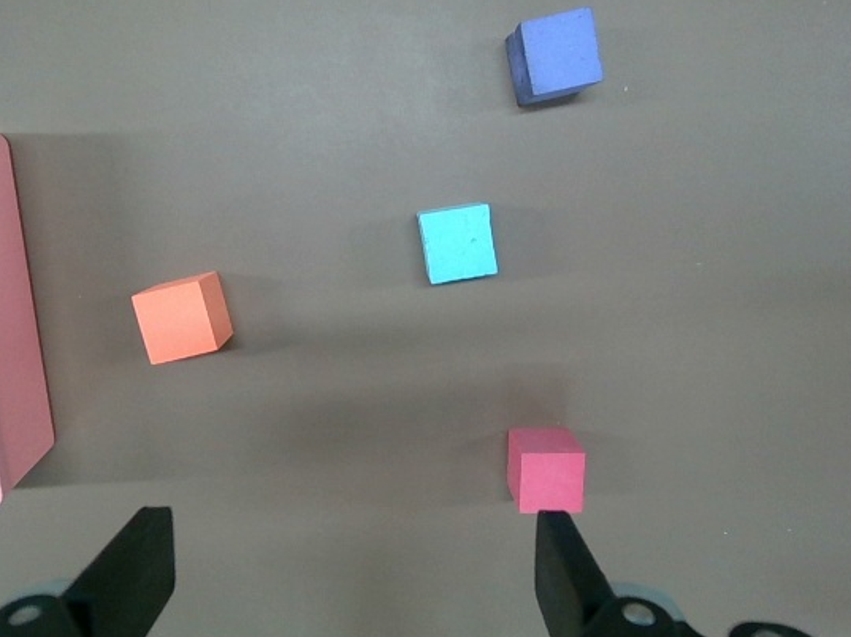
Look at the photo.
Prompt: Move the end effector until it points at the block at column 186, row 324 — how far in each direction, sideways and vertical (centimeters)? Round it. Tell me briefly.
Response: Roughly 17 cm left and 0 cm up.

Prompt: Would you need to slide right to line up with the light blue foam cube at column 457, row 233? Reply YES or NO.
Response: YES

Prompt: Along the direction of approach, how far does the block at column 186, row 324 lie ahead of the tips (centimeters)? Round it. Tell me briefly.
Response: Looks like 36 cm.

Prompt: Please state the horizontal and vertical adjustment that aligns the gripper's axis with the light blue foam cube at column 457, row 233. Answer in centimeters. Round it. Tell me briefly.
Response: Go 6 cm right and 8 cm up.

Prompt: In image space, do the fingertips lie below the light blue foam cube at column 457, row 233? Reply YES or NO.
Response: YES.

